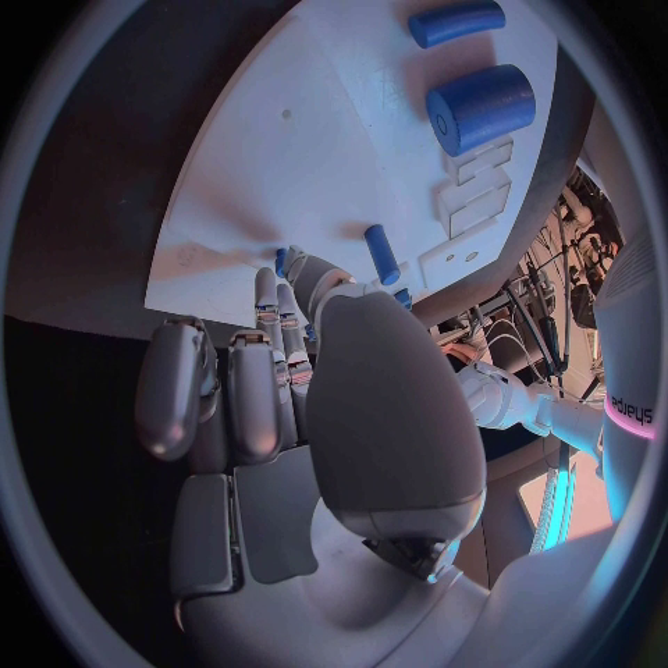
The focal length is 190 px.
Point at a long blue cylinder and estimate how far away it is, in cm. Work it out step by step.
Position in the image: (383, 258)
Opposite edges: (372, 226), (392, 283)
Size in pixels = sqrt((392 - 372)**2 + (283 - 226)**2) = 60 px
Actual size ~ 4.2 cm
Distance from the camera = focal length * actual size / size in pixels = 190 * 4.2 / 60 = 13.3 cm
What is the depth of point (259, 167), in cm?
8.7
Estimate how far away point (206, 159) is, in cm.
7.0
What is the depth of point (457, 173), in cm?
10.3
